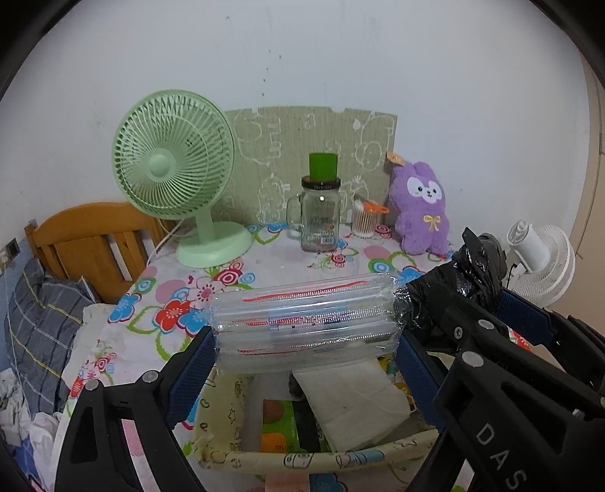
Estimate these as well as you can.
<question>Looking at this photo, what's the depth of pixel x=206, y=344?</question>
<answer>9.3 centimetres.</answer>
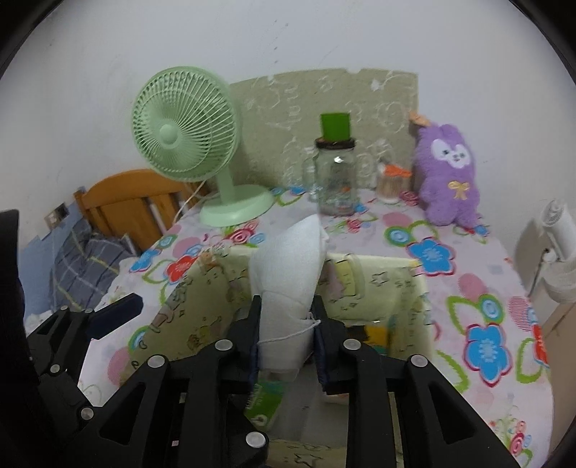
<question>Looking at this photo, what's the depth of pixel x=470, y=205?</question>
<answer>29.8 centimetres.</answer>
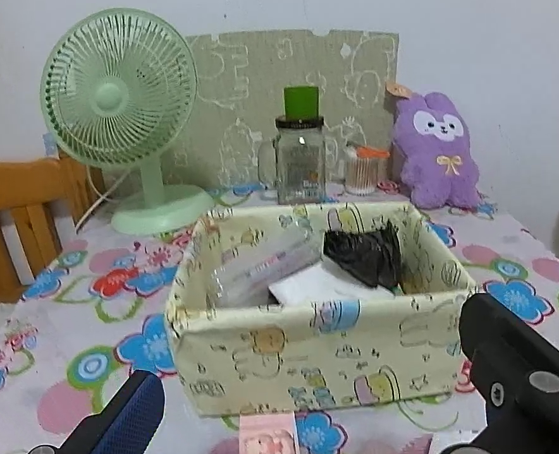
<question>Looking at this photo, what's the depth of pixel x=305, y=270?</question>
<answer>31.2 centimetres.</answer>
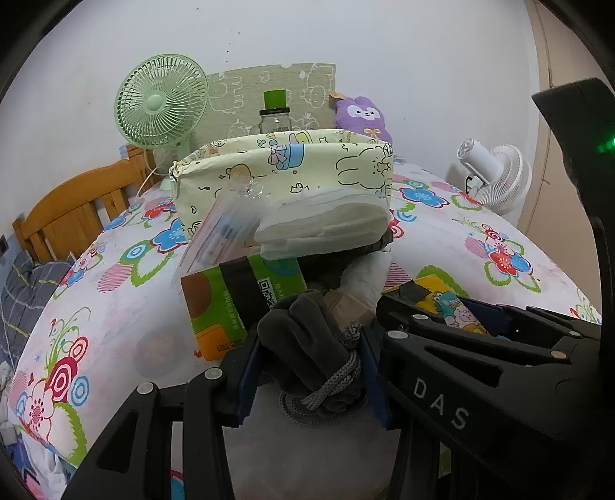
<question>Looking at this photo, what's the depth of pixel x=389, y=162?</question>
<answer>18.6 centimetres.</answer>
